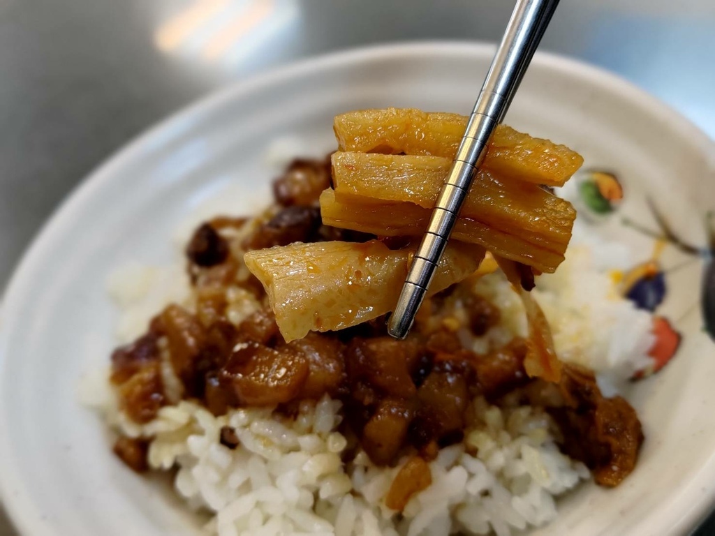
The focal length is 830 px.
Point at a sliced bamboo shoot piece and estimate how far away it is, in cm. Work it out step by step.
Position in the image: (447, 140)
Edges: (335, 121), (579, 166)
Apparent span = √((579 - 335)² + (166 - 121)²) = 248 px
Actual span ≈ 4.8 cm
Depth = focal length · actual span / apparent span = 830 · 4.8 / 248 = 16.1 cm
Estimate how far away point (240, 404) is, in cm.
20.4
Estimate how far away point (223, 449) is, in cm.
20.4
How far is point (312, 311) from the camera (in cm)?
15.2
